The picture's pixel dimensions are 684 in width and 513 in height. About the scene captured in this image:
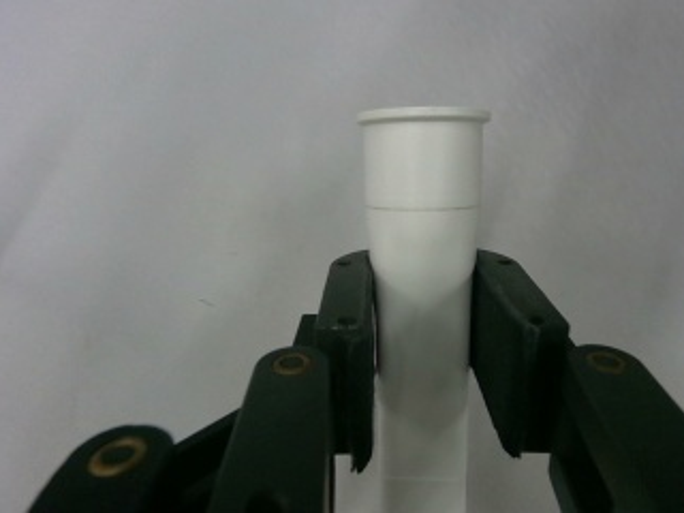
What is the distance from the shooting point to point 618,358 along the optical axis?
65 millimetres

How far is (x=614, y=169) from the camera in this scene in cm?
14.1

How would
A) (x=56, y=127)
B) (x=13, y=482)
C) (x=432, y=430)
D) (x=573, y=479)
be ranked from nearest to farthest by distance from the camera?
(x=573, y=479), (x=432, y=430), (x=13, y=482), (x=56, y=127)

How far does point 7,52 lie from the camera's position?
0.163 meters

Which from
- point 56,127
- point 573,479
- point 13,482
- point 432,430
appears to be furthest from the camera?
point 56,127

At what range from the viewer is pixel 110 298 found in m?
0.144

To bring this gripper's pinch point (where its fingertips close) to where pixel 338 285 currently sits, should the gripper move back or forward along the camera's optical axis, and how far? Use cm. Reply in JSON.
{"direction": "back", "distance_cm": 3.0}

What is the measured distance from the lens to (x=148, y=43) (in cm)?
16.0

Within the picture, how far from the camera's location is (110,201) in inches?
5.91

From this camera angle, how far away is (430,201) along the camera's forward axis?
0.075 meters

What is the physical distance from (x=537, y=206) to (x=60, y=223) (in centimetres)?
14.8

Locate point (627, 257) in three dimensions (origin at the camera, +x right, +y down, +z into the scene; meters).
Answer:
(0.088, 0.000, 0.135)

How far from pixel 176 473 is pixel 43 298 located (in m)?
0.108

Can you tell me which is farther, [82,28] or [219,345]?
[82,28]

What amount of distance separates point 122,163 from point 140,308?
47mm

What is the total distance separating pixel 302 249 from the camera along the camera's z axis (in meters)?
0.143

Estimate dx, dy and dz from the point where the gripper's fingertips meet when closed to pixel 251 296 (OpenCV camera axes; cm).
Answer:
(-4.6, 0.4, 2.9)

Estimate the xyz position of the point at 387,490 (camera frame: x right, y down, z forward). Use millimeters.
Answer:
(9, 46, 91)

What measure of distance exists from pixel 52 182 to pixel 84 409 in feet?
0.231

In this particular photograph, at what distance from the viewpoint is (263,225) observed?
145mm

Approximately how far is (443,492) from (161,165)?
124 millimetres

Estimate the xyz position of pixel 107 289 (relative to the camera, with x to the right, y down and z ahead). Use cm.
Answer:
(-6.9, 1.0, 14.5)

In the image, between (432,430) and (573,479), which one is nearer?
(573,479)

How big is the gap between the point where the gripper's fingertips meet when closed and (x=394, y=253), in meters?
0.037

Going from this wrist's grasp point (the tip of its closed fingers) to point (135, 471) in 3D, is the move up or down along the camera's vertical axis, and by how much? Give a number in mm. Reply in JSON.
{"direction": "down", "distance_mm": 18}

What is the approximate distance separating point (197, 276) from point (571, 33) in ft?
0.481

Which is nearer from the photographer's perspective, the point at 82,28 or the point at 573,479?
the point at 573,479
